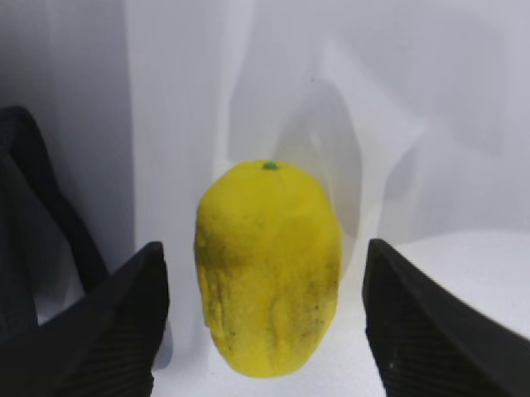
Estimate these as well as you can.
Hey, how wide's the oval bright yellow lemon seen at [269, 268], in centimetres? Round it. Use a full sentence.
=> To grasp the oval bright yellow lemon seen at [269, 268], the gripper must open about 5 cm.
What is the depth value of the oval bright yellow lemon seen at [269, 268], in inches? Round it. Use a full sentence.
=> The oval bright yellow lemon seen at [269, 268] sits 5 in from the camera.
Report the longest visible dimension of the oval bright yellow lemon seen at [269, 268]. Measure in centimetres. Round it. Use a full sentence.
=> Measured along its longest side, the oval bright yellow lemon seen at [269, 268] is about 7 cm.
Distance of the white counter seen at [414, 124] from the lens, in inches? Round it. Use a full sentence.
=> The distance from the camera to the white counter seen at [414, 124] is 5 in.
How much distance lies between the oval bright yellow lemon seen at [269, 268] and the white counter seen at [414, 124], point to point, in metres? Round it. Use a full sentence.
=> The distance of the oval bright yellow lemon seen at [269, 268] from the white counter seen at [414, 124] is about 0.06 m.
